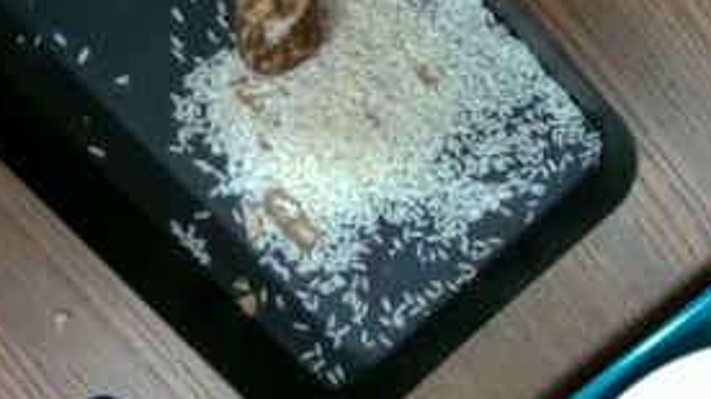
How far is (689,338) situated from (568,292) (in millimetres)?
58

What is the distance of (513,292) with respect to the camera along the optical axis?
359 millimetres

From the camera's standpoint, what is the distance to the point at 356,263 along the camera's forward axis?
37.4 centimetres

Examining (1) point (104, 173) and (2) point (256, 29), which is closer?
(2) point (256, 29)

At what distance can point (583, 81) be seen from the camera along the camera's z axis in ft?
1.125

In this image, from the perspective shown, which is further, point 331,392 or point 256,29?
point 331,392

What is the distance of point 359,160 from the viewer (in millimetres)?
365

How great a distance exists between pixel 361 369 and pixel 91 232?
0.127 m

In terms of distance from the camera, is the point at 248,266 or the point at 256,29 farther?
the point at 248,266

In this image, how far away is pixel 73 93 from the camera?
1.265 feet

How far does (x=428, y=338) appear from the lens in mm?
373

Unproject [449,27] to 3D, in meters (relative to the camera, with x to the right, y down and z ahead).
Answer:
(0.039, -0.072, 0.348)

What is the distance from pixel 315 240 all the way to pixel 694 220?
0.542ft

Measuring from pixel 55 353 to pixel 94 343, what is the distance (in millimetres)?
18

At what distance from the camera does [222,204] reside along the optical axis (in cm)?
38.1

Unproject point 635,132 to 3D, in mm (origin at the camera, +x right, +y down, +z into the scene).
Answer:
(119, -28, 345)

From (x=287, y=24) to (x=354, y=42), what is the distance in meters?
0.031

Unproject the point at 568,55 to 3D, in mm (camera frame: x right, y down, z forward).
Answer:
(89, -61, 344)

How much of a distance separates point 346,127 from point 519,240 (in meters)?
0.088

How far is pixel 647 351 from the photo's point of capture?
352 mm

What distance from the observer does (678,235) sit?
0.349m
